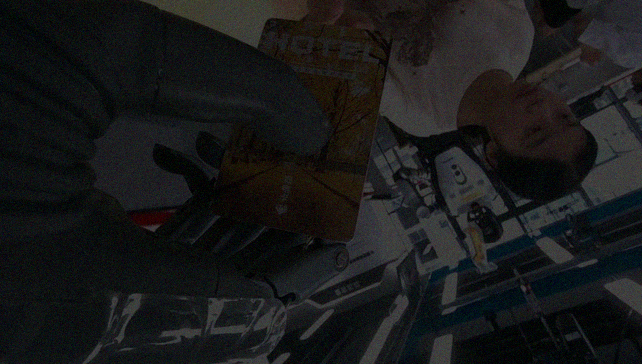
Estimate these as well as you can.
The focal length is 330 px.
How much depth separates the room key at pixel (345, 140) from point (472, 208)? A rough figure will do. about 185 centimetres
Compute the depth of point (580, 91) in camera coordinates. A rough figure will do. about 233 centimetres
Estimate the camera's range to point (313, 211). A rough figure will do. about 13 centimetres
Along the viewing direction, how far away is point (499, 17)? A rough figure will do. about 72 centimetres
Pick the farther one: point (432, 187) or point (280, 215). point (432, 187)
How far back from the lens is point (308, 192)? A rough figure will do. about 13 centimetres
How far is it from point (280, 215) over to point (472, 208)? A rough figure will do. about 208 centimetres
